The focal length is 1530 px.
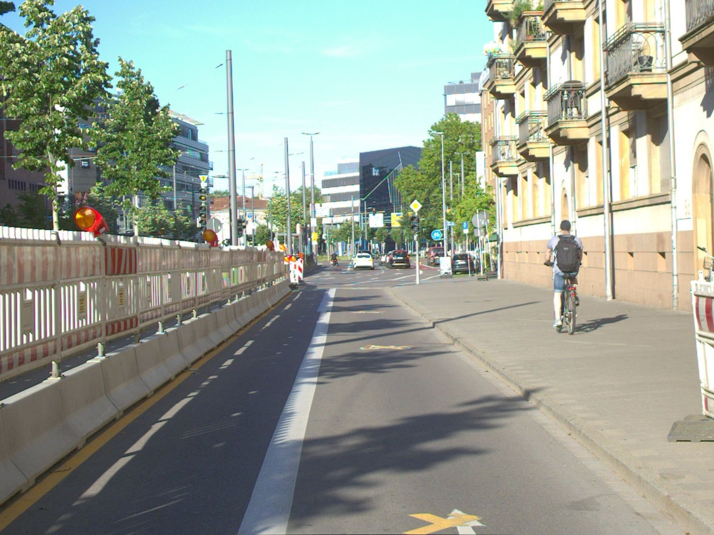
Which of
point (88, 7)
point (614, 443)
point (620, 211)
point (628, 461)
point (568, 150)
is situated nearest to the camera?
point (628, 461)

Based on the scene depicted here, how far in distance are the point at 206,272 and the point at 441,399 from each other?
8398mm

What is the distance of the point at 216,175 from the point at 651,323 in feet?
125

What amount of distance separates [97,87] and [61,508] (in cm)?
1911

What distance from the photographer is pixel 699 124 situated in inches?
1139

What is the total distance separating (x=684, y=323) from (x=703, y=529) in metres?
16.9

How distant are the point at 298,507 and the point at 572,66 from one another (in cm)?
3906

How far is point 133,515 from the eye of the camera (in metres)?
8.51

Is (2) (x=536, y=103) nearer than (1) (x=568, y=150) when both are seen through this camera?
No

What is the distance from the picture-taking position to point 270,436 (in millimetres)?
11830

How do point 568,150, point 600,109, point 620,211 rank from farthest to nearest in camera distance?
point 568,150
point 600,109
point 620,211

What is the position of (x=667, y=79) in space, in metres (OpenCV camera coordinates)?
(6.11, -3.67, 30.00)

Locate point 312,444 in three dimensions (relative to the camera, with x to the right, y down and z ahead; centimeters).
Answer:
(-33, 132, 1145)

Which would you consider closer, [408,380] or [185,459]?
[185,459]

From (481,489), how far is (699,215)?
20.9m

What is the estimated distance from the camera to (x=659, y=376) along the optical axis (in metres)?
15.5

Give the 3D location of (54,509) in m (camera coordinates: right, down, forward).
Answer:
(-1.69, 1.35, 8.59)

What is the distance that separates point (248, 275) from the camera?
30.8 m

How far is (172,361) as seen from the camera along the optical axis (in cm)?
1719

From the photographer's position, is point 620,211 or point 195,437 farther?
point 620,211

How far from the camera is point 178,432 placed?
39.9ft

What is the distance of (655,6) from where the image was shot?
33.0 m

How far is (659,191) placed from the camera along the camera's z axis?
109ft
